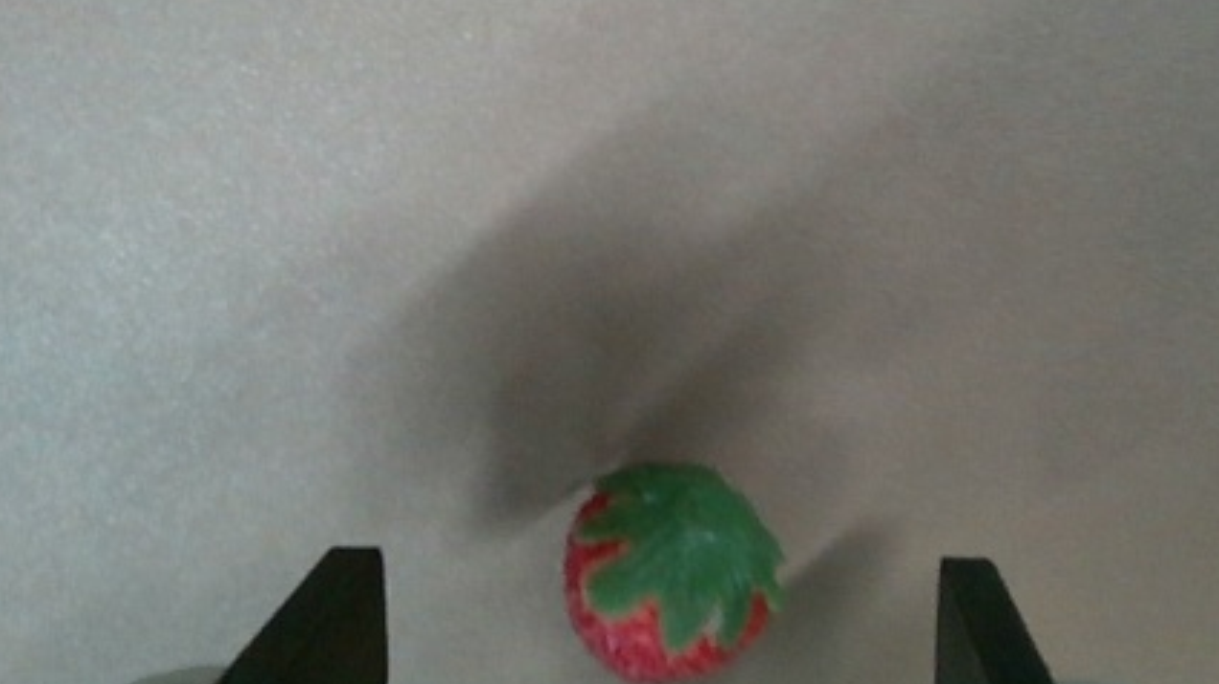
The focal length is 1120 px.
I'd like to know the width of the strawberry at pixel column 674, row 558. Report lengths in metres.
Around 0.029 m, I'd say.
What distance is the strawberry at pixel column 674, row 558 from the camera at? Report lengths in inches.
About 5.8 in.
